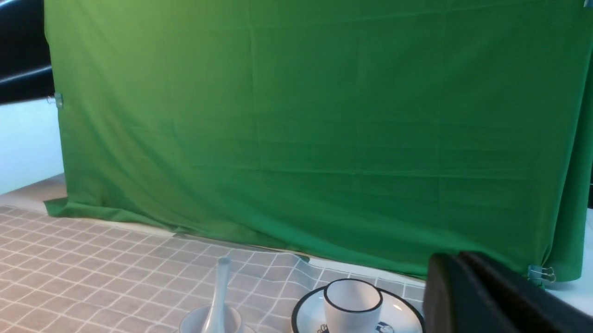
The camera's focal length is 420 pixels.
For the spot at column 185, row 49 versus the spot at column 28, row 291, closer to the camera is the spot at column 28, row 291.
The camera's distance to the spot at column 31, row 237 is greater than its distance to the spot at column 183, row 288 by 0.161 m.
Between the spot at column 75, row 266 and the spot at column 387, row 24, the one closer to the camera is the spot at column 387, row 24.
The camera is separated from the spot at column 130, row 240 by 0.858 m.
Going straight from the spot at column 185, row 49 to the spot at column 130, row 240 covers 0.398 m.
Measured in 3D, the distance from the spot at column 75, row 266 to the spot at column 387, row 24 is 0.682 m.
From the spot at column 28, row 291 to the spot at column 183, row 288 it is 0.250 m.
